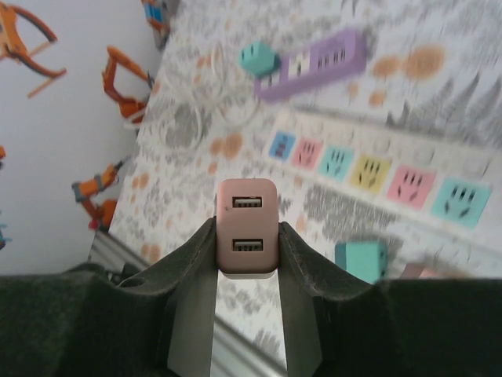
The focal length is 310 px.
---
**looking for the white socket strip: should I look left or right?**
right

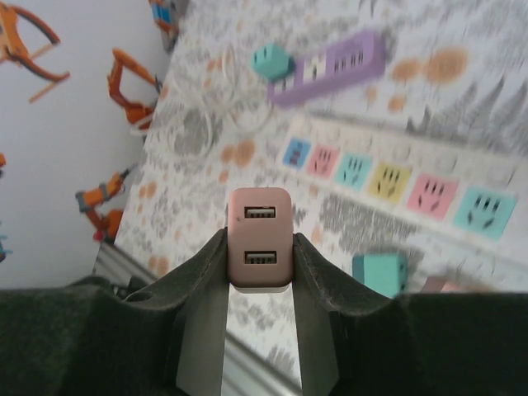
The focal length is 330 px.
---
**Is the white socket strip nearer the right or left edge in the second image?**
right

